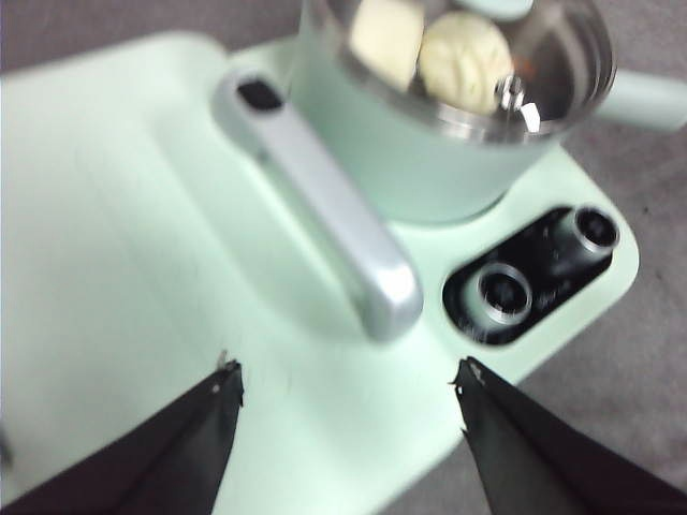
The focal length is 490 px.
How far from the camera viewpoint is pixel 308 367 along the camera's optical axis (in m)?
0.20

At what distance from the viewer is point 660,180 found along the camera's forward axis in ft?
1.44

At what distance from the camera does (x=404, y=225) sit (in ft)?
0.93

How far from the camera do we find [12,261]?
19.2cm

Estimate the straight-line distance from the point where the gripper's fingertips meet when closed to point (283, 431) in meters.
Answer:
0.07

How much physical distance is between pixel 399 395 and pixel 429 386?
0.01 meters

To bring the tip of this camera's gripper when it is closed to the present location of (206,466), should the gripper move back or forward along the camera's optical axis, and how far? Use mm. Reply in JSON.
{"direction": "back", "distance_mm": 26}

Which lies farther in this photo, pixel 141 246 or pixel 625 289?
pixel 625 289

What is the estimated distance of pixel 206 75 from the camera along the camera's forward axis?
25.2 cm

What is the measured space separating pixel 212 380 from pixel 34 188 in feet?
0.48

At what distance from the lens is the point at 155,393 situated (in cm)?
18.5

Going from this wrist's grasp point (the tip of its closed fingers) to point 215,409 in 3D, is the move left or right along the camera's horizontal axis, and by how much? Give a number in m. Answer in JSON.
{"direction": "left", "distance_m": 0.030}

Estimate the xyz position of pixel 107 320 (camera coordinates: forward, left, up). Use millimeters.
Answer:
(191, 95, -24)

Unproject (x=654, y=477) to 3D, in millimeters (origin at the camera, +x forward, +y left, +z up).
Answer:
(81, -50, -36)

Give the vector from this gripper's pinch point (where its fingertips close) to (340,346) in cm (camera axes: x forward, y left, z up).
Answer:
(7.5, 0.4, -1.1)

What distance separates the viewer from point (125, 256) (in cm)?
20.3

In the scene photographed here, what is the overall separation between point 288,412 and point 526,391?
0.631ft

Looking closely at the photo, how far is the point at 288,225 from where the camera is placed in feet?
0.74

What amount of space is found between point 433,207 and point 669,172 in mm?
308

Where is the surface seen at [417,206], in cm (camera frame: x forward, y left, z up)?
(26.6, -3.6, 2.8)

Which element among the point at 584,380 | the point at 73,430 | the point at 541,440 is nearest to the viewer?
the point at 541,440

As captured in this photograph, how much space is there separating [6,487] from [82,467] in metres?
0.12

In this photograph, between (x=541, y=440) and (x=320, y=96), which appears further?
(x=320, y=96)

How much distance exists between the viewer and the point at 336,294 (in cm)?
21.7

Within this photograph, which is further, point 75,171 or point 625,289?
point 625,289

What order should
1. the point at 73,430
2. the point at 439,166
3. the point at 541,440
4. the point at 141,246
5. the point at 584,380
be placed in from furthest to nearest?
the point at 584,380
the point at 439,166
the point at 141,246
the point at 73,430
the point at 541,440

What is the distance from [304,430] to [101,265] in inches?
4.16
